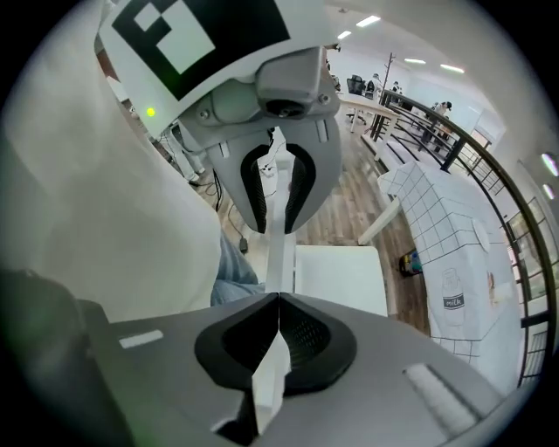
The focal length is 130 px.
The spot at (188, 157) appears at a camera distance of 54.8 in.
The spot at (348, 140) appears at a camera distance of 75.0 in.
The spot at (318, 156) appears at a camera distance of 3.8 in.
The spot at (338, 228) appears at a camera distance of 42.3 in.
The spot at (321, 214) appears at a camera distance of 45.6 in.
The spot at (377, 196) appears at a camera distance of 48.2 in.
